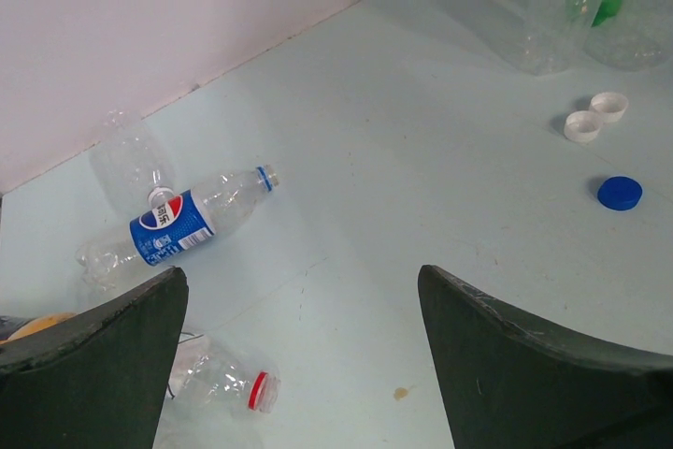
- When swapping the bottle seen at [210, 210] and the white cap seen at [584, 121], which object travels toward the right of the frame: the white cap seen at [584, 121] or the bottle seen at [210, 210]?
- the bottle
- With the gripper at the image centre, which of its sides is more likely to bump the white cap seen at [584, 121], left or right?
- right
- If a gripper meant to grasp the rightmost of the bottle seen at [210, 210] or the blue cap seen at [621, 191] in the image slipped onto the other one, which did it end up grasping?
- the bottle
- Suppose a robot drags the blue cap seen at [621, 191] a little to the right. Relative to the image, is that away from the centre or toward the centre?
- away from the centre
